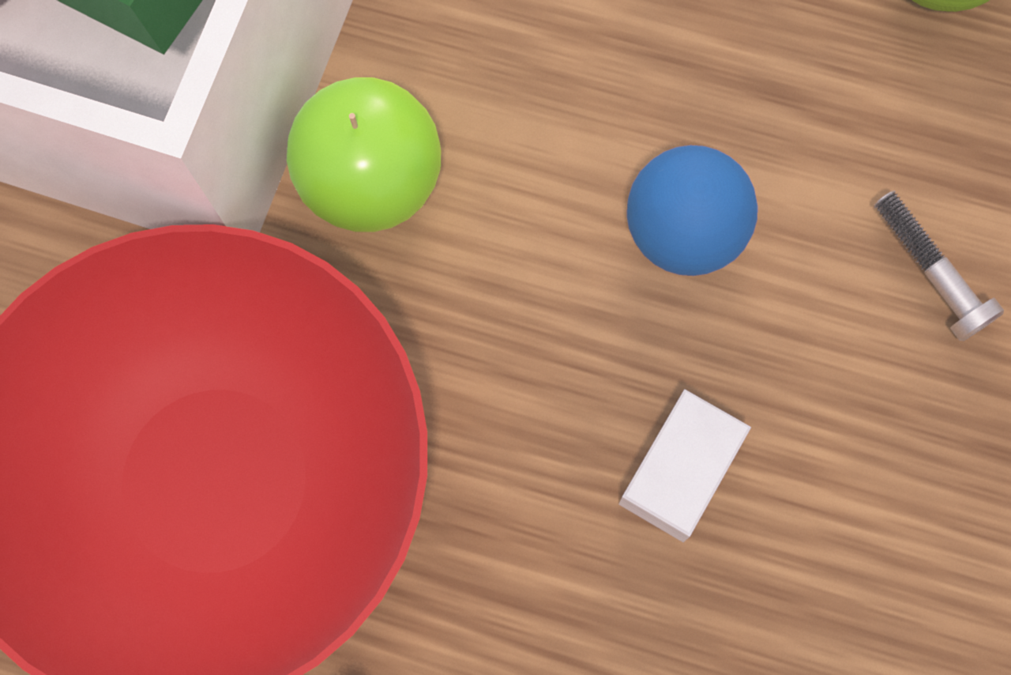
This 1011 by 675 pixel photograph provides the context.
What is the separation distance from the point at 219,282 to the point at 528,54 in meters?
0.184

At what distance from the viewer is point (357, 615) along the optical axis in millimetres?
502

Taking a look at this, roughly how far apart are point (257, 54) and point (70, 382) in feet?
0.538

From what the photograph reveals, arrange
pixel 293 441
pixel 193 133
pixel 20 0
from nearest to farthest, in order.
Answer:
pixel 193 133, pixel 293 441, pixel 20 0

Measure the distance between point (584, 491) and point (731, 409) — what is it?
0.244 ft

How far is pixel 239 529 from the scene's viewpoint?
1.850 feet

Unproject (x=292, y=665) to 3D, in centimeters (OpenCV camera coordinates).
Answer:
(-8.2, 12.6, 50.4)

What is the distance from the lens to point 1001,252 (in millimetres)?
594

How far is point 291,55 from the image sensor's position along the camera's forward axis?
0.570 m

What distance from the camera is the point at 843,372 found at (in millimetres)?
581

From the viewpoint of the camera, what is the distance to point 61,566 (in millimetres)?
547

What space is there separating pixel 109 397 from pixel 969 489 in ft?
1.238

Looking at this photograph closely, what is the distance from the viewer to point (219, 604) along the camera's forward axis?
0.553m

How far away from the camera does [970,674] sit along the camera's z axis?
1.793ft

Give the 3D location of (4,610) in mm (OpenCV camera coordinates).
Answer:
(-197, 107, 514)

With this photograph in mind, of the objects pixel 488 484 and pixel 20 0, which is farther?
pixel 20 0

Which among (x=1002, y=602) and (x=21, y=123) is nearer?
(x=21, y=123)
